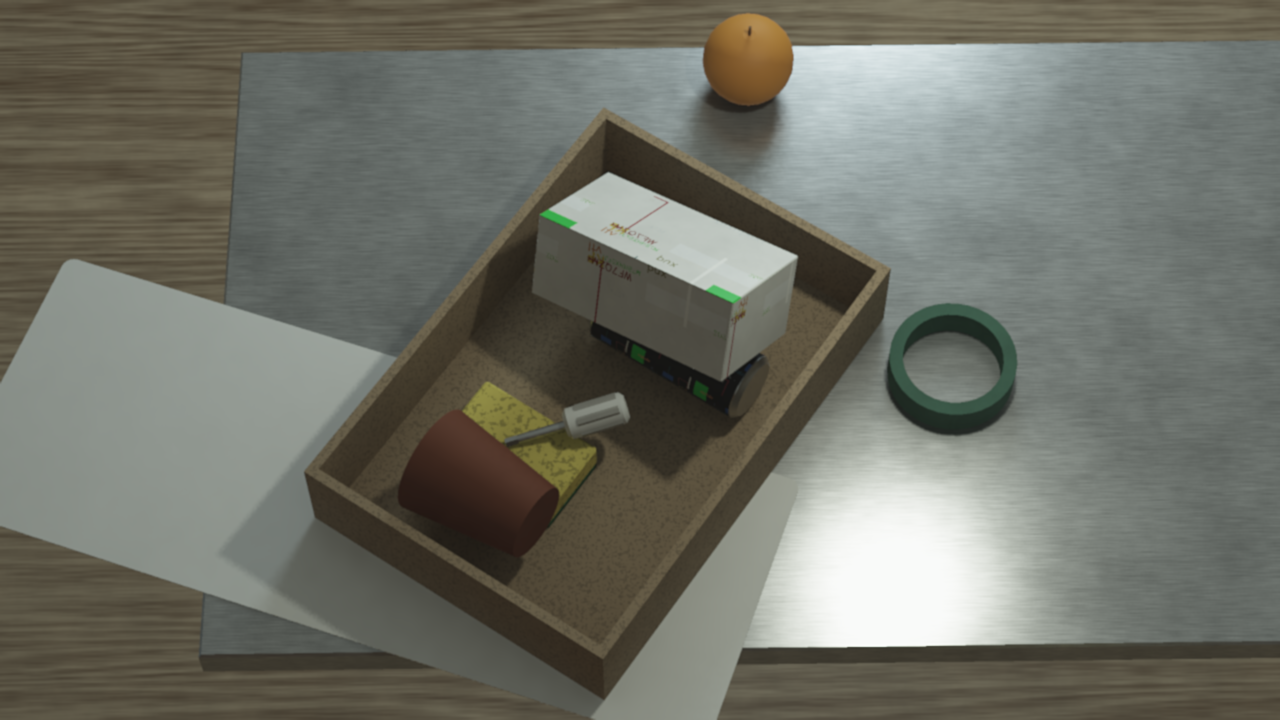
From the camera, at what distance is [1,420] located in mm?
2094

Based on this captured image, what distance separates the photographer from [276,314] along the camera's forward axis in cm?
214.0

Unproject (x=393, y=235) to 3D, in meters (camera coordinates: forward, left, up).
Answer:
(2.175, 0.193, 0.098)

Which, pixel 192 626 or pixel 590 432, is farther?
pixel 192 626

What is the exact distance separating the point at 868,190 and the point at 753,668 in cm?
85.3

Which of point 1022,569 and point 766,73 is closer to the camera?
point 1022,569

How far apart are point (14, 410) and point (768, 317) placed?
1.892ft

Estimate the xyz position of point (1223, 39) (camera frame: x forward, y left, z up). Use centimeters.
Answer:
(330.4, -69.5, 38.2)

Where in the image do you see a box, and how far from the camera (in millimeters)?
(664, 275), 1980 millimeters

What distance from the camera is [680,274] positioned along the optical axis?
1977mm

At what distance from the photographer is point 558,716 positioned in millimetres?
2886

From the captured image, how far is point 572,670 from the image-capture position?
6.474ft

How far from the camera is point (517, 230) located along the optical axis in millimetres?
2093

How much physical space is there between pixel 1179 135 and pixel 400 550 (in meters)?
0.72

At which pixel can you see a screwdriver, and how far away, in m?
(582, 419), 2.029 m

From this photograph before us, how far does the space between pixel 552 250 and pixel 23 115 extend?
1405 mm

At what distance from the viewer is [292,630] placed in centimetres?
201.1

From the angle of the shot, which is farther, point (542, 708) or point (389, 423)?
point (542, 708)

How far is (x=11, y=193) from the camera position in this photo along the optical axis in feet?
10.51
